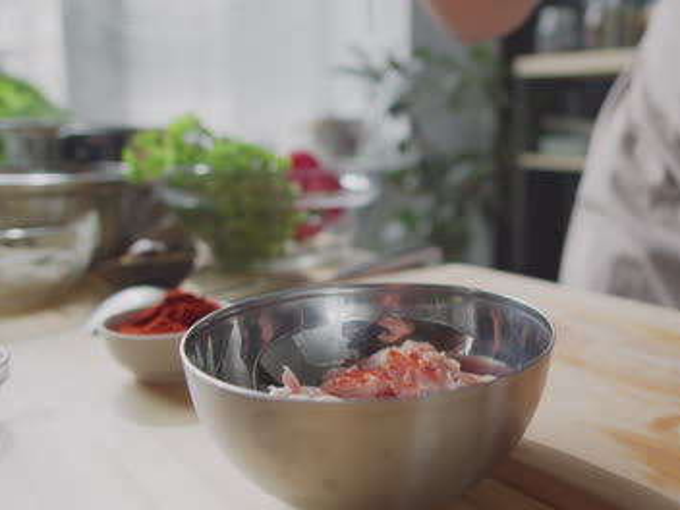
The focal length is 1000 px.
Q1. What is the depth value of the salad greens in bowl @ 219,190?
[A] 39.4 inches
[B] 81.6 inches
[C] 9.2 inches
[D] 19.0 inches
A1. [A]

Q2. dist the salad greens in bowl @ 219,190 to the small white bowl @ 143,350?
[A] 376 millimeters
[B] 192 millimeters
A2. [A]

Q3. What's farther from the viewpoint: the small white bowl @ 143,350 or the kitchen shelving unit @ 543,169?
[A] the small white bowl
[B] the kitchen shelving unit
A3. [B]

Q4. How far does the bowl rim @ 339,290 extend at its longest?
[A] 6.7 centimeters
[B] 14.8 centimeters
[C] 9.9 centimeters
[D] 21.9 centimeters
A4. [D]

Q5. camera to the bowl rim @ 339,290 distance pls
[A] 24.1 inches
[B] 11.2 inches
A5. [A]

